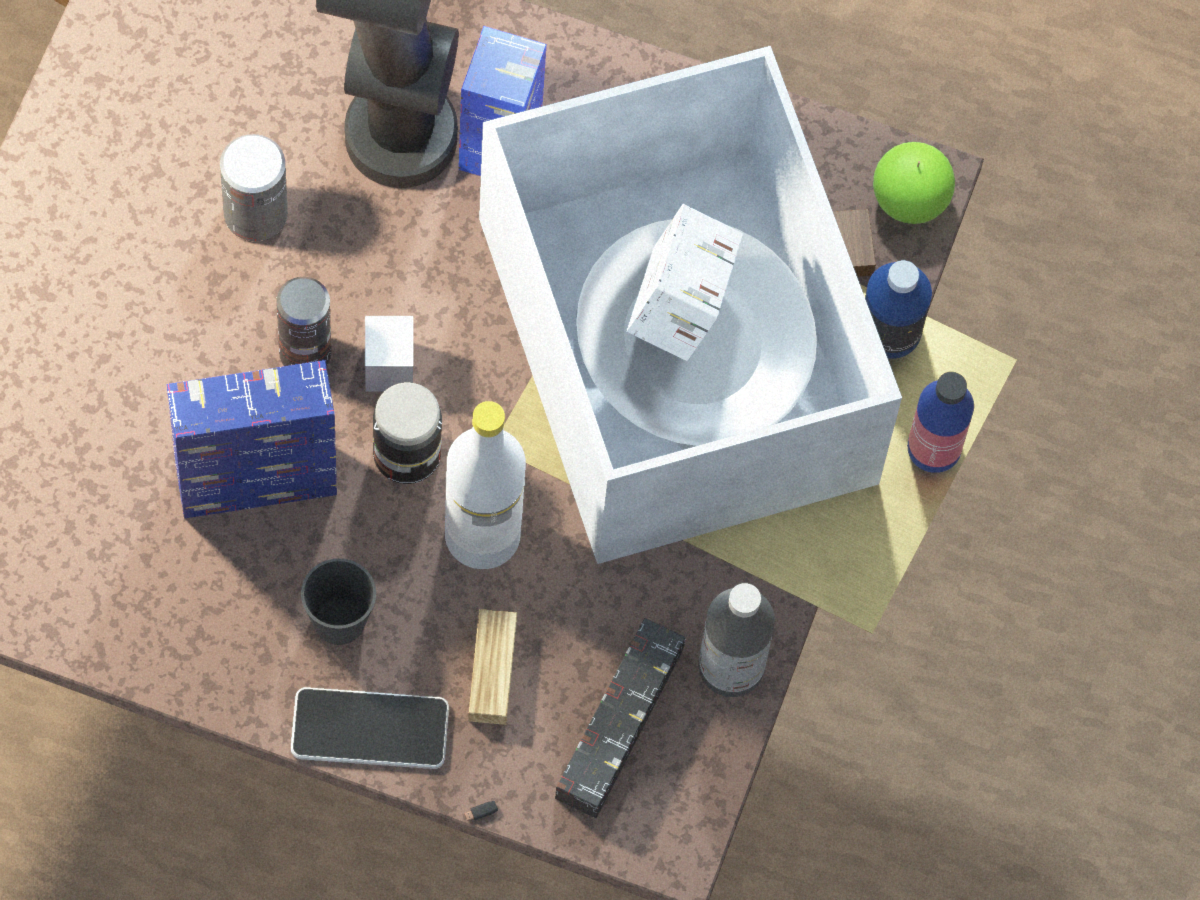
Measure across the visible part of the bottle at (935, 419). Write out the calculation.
Actual size ≈ 5.5 cm
Edge pixels: (915, 414), (968, 429)
Apparent size = √((968 - 915)² + (429 - 414)²) = 55 px
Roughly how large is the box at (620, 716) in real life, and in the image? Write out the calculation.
Actual size ≈ 20.3 cm
Edge pixels: (574, 807), (666, 628)
Apparent size = √((666 - 574)² + (807 - 628)²) = 201 px
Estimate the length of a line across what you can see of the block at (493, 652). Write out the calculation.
Actual size ≈ 11.4 cm
Edge pixels: (487, 722), (498, 611)
Apparent size = √((498 - 487)² + (722 - 611)²) = 112 px
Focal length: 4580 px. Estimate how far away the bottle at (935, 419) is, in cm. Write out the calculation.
Depth = focal length × actual size / apparent size = 4580 × 5.5 / 55 = 458.0 cm
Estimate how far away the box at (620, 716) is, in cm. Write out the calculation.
Depth = focal length × actual size / apparent size = 4580 × 20.3 / 201 = 462.6 cm
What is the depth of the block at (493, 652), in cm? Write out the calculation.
Depth = focal length × actual size / apparent size = 4580 × 11.4 / 112 = 466.2 cm
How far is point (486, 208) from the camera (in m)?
4.67
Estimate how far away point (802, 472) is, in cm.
453.7
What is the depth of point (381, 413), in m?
4.52
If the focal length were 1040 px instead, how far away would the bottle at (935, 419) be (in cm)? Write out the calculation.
Depth = focal length × actual size / apparent size = 1040 × 5.5 / 55 = 104.0 cm
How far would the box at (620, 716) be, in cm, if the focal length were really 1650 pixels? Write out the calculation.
Depth = focal length × actual size / apparent size = 1650 × 20.3 / 201 = 166.6 cm
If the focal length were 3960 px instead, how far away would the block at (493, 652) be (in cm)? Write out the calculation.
Depth = focal length × actual size / apparent size = 3960 × 11.4 / 112 = 403.1 cm
